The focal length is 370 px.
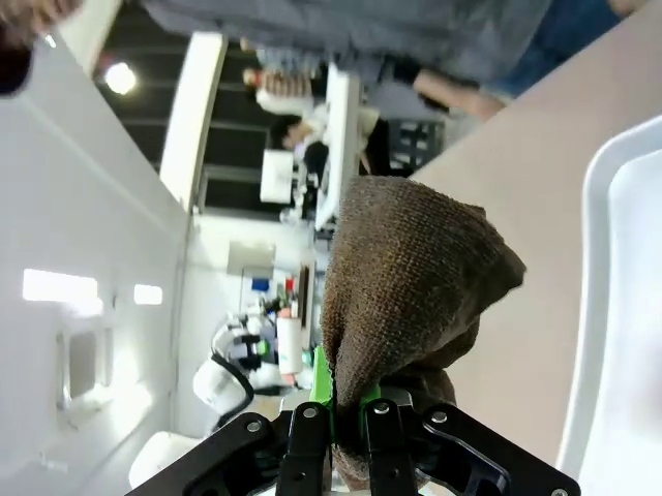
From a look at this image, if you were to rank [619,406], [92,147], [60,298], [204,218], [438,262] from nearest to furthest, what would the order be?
1. [438,262]
2. [619,406]
3. [60,298]
4. [92,147]
5. [204,218]

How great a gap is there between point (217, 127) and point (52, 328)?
4543 millimetres

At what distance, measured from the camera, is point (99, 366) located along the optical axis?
2.646m

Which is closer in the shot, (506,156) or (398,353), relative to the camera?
(398,353)

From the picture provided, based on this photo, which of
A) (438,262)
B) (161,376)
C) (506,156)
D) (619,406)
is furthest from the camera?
(161,376)

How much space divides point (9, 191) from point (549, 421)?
7.427ft

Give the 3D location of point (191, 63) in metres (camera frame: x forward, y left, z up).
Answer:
(5.334, 2.265, 3.121)

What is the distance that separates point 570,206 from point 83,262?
294.1 cm

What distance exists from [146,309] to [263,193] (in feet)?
7.897

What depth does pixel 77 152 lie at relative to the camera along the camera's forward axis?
213.3 centimetres

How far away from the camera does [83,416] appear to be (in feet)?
7.324

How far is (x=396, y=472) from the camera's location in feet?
0.249

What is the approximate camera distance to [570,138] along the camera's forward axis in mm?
339

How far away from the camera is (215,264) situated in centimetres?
560.6

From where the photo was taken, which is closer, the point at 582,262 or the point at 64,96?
the point at 582,262

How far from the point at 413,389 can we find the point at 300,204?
5071mm

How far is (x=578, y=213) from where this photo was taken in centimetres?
32.7

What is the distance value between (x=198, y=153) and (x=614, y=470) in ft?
19.417

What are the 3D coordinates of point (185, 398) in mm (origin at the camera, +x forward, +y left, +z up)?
(5224, 2225, -2197)

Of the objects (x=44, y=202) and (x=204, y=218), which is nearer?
(x=44, y=202)

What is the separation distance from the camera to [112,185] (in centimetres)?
283.1

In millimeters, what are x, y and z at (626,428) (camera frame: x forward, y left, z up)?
(223, -249, -146)

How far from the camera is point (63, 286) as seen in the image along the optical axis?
2.107 meters
